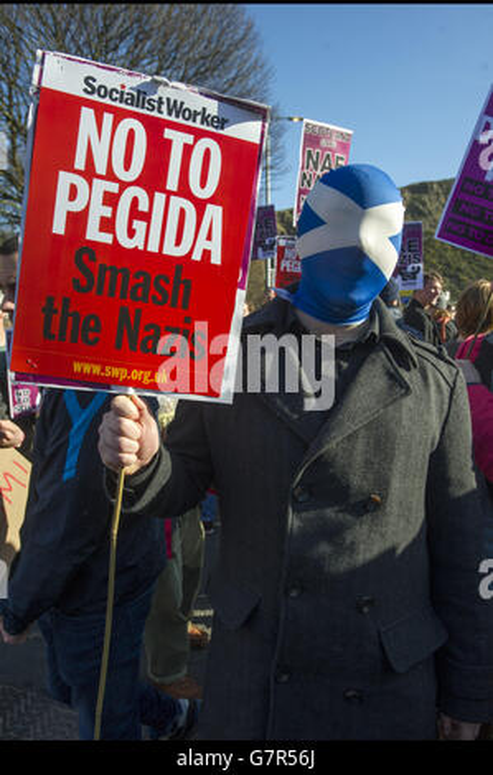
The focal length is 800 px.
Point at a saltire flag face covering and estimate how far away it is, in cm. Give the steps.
Pixel: (347, 243)
Endpoints: (328, 322), (366, 165)
Size in pixels = √((366 − 328)² + (322 − 165)²) = 162 px
Real size ≈ 29.0 cm
Depth = focal length × real size / size in pixels = 800 × 29.0 / 162 = 143.2 cm
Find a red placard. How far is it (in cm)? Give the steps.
Pixel: (136, 231)
Endpoints: (126, 386), (142, 76)
Size in pixels = √((142 − 126)² + (386 − 76)²) = 310 px
Real size ≈ 50.2 cm
Depth = focal length × real size / size in pixels = 800 × 50.2 / 310 = 129.5 cm
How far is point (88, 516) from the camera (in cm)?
175.9
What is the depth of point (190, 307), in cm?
132.3
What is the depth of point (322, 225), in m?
1.436
